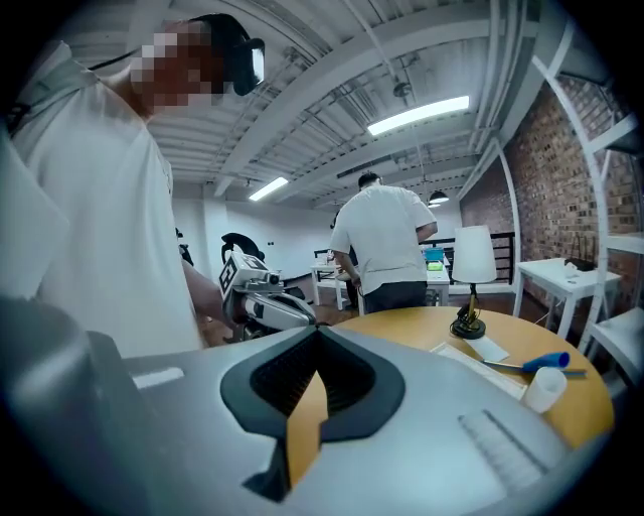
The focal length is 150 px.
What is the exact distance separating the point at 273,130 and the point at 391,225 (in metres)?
2.301

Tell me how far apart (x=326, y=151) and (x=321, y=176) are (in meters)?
0.653

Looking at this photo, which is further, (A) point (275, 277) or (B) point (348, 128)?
(B) point (348, 128)

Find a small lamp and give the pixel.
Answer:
[471, 271]

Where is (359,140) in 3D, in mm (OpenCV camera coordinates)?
(791, -2430, 2739)

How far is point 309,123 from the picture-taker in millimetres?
2188

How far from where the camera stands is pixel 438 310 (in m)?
0.631

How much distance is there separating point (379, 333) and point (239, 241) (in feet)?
2.447

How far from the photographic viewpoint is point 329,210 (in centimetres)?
579.6

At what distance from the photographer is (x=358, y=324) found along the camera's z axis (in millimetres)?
703

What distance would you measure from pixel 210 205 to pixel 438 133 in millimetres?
5255

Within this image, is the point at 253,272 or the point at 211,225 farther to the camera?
the point at 211,225

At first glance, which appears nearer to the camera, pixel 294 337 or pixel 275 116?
pixel 294 337

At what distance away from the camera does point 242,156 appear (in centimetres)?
237.6

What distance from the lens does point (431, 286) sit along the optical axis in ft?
3.453

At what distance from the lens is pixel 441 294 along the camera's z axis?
1006 mm

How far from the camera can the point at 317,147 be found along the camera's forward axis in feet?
9.510

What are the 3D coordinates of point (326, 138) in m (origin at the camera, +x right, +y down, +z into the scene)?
(0.081, -2.356, 2.641)
